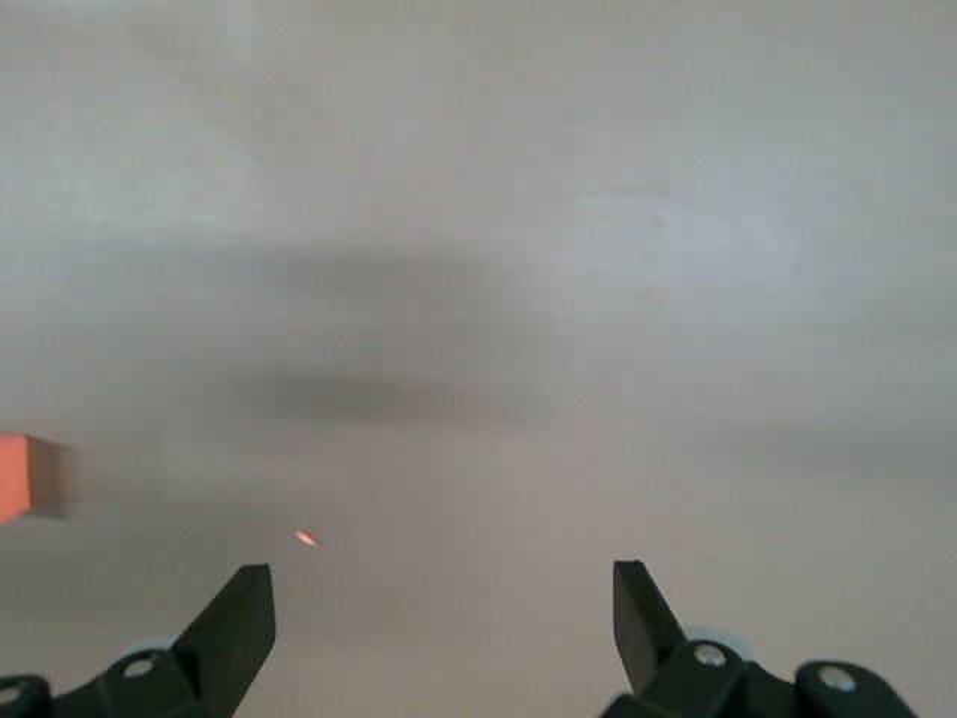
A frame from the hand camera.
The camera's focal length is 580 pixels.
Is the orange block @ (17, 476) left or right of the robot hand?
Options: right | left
left
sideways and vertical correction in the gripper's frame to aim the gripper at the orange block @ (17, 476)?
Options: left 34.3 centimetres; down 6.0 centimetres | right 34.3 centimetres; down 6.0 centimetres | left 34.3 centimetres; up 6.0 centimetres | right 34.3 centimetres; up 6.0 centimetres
left 34.3 centimetres; down 6.0 centimetres
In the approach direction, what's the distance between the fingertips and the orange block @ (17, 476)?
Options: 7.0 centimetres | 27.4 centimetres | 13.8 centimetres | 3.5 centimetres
27.4 centimetres
